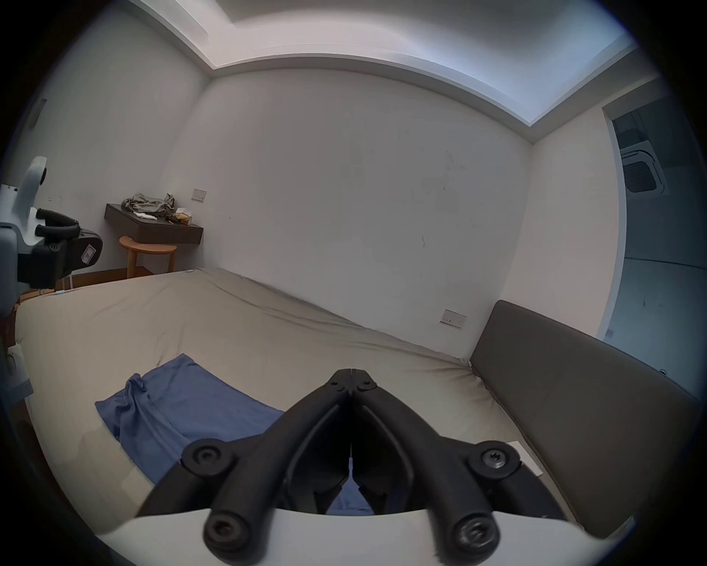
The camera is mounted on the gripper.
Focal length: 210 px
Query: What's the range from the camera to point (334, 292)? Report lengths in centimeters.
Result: 135.8 cm.
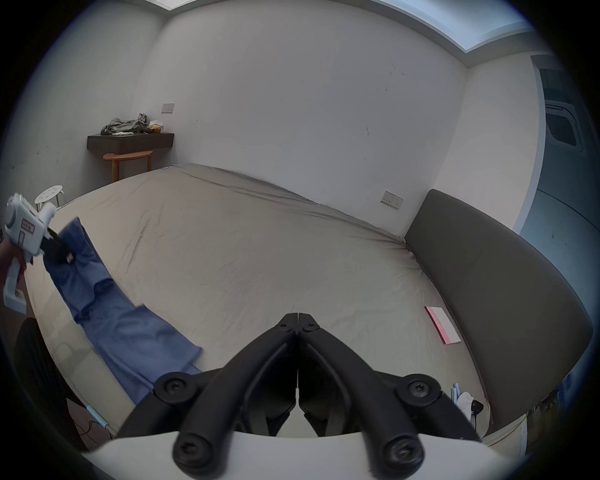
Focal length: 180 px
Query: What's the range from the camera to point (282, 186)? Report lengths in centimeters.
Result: 133.8 cm.
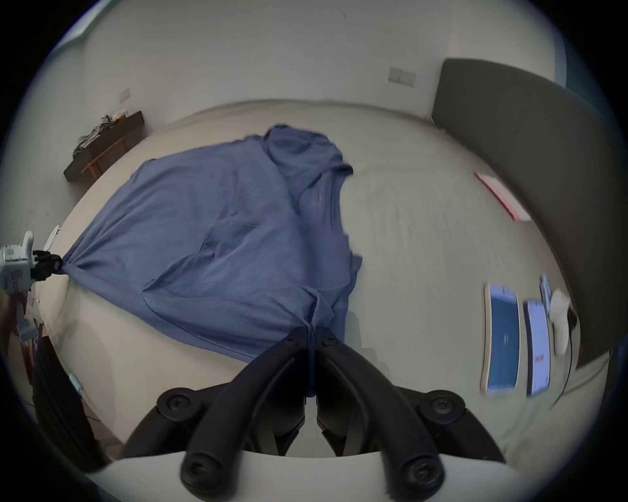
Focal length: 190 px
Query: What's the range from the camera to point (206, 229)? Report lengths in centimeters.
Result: 22.1 cm.
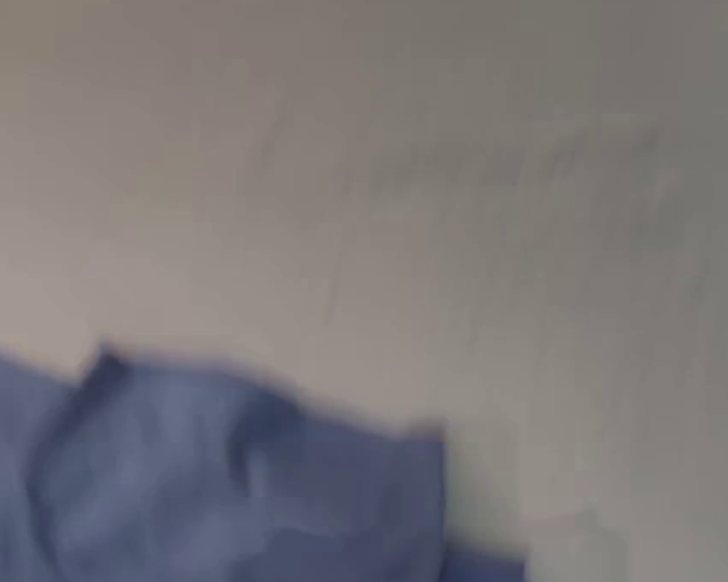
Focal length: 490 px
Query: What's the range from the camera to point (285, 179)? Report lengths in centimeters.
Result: 28.8 cm.
